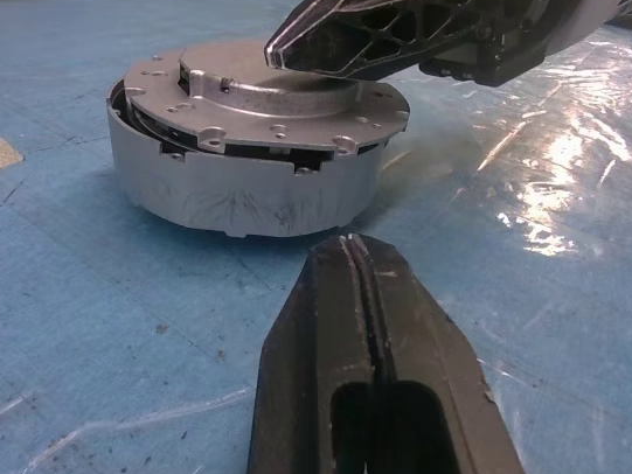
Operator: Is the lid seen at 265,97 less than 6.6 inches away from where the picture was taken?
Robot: Yep.
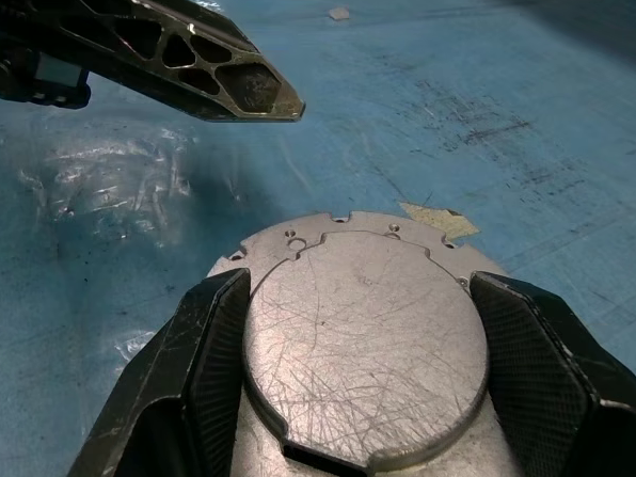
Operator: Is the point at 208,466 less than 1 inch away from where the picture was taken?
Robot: Nope.
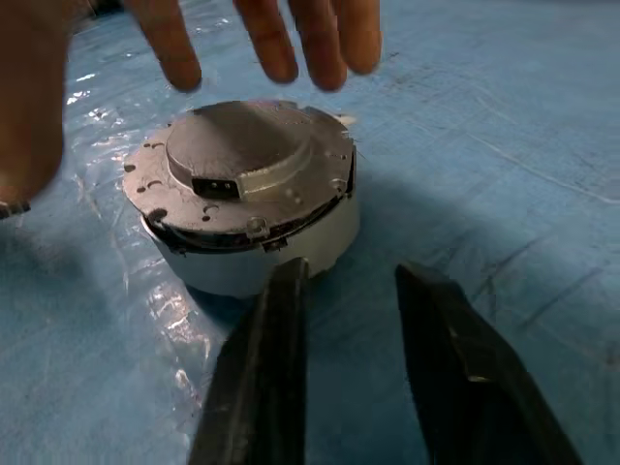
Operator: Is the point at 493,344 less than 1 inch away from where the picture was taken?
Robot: Nope.
